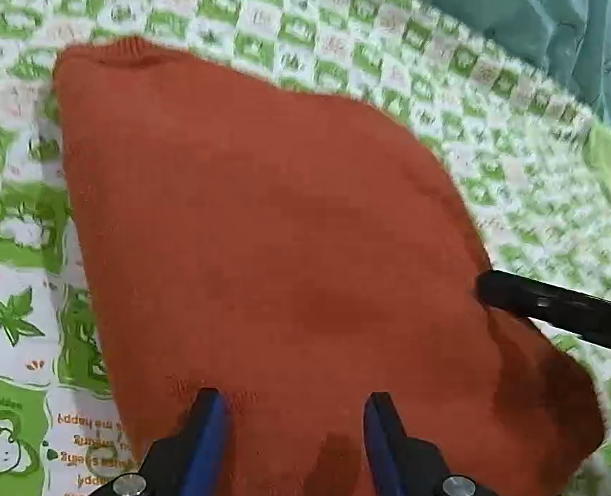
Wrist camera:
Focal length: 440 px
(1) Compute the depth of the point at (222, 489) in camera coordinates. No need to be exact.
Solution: 4 inches
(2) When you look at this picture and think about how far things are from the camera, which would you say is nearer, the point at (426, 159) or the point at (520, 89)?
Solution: The point at (426, 159)
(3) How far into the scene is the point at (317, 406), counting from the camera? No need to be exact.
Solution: 6 inches
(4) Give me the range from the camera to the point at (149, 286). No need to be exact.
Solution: 6 inches
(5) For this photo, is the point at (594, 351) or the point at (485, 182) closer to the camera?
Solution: The point at (594, 351)
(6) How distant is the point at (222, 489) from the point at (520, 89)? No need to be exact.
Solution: 26 inches
